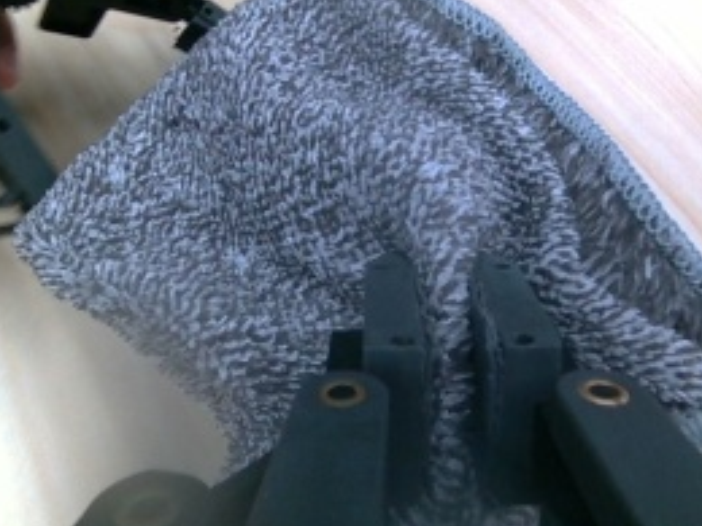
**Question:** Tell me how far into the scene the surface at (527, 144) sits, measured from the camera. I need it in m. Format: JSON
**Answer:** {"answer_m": 0.116}

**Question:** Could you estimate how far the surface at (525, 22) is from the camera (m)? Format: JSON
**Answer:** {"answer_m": 0.236}

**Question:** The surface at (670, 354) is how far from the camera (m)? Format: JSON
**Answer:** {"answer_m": 0.094}

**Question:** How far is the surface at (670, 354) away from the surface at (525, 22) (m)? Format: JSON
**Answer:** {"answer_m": 0.183}

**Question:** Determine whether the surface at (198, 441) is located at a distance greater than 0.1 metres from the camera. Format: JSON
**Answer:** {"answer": true}

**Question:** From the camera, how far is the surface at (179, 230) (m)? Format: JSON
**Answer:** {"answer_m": 0.120}

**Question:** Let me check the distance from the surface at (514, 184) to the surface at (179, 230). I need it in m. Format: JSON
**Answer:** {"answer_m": 0.067}

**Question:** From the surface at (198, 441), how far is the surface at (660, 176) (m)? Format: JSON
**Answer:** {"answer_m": 0.179}

